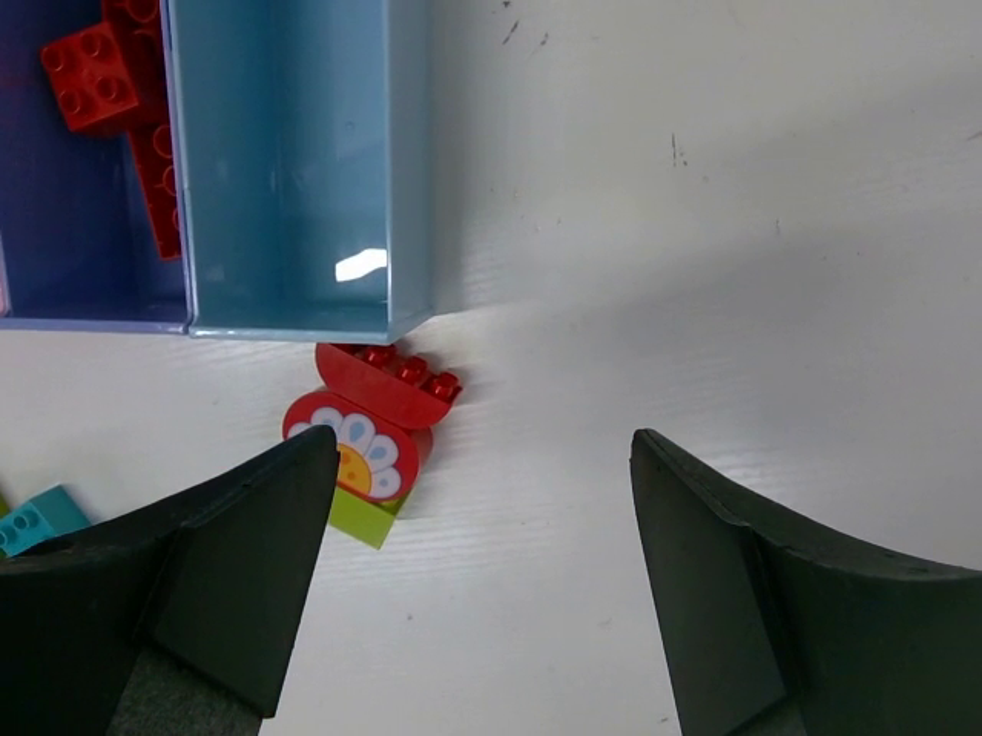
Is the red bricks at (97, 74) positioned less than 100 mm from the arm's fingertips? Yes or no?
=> No
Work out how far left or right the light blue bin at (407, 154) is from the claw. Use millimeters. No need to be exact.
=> left 31
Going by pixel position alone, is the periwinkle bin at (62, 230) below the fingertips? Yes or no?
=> No
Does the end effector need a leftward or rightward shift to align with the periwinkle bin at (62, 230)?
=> left
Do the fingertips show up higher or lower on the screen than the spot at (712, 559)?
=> Higher
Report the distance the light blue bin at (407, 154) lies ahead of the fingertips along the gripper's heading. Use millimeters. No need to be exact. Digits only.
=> 122
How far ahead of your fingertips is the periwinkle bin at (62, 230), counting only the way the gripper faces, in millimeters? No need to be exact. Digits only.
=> 115
